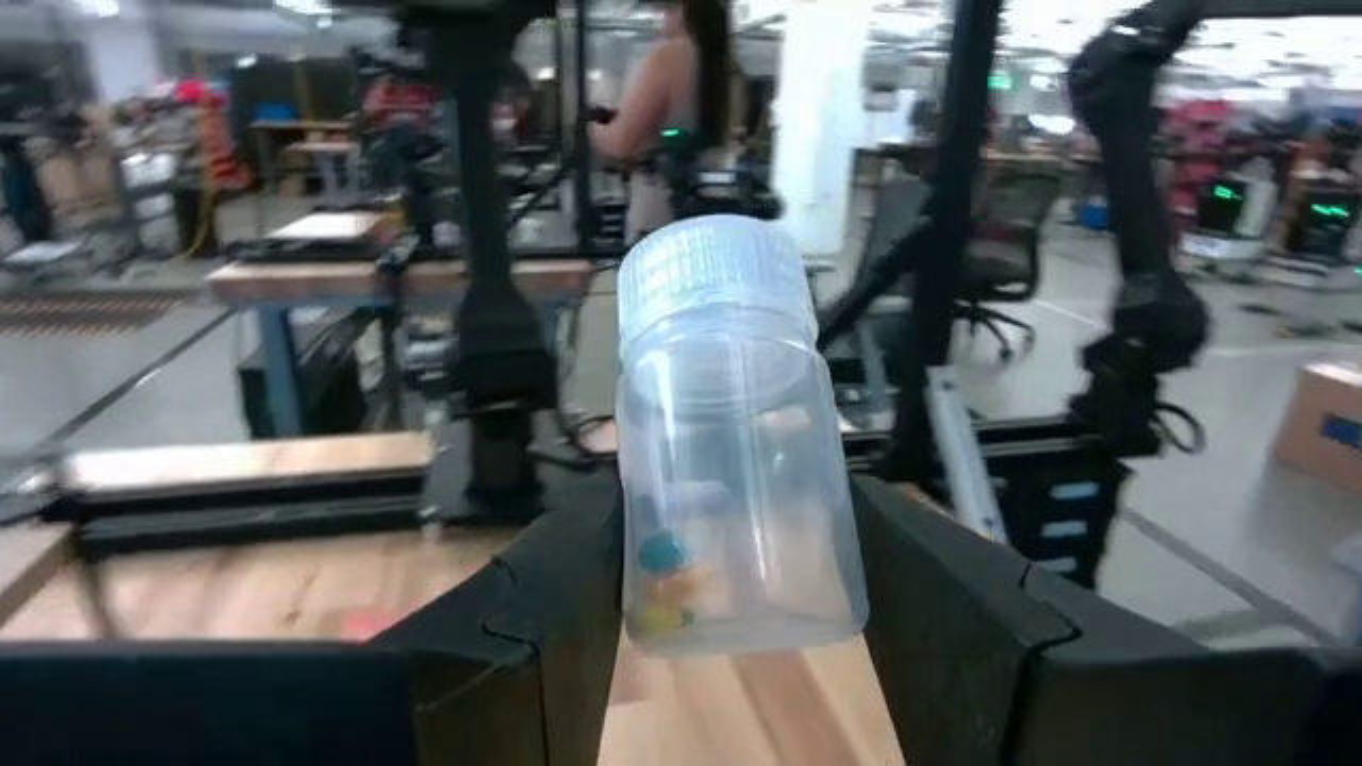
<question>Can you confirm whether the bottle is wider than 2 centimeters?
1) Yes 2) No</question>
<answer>1) Yes</answer>
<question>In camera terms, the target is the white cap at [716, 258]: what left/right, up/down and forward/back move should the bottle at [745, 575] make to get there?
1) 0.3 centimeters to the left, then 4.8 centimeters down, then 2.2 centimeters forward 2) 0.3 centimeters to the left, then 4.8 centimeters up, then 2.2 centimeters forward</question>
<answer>2) 0.3 centimeters to the left, then 4.8 centimeters up, then 2.2 centimeters forward</answer>
